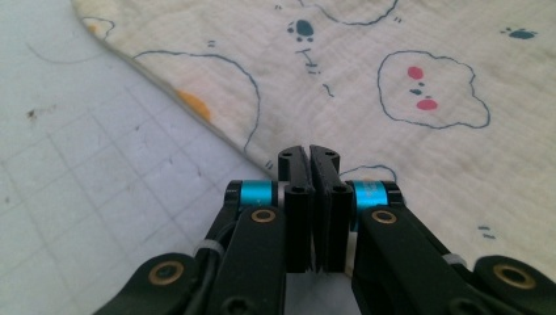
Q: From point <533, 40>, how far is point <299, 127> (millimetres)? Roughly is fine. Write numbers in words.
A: one hundred forty-seven millimetres
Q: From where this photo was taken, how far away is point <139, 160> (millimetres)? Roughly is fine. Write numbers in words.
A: one hundred twenty-two millimetres
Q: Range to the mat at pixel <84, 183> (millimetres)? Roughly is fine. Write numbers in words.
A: one hundred seventeen millimetres
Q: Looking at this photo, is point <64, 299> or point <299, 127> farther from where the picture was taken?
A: point <299, 127>
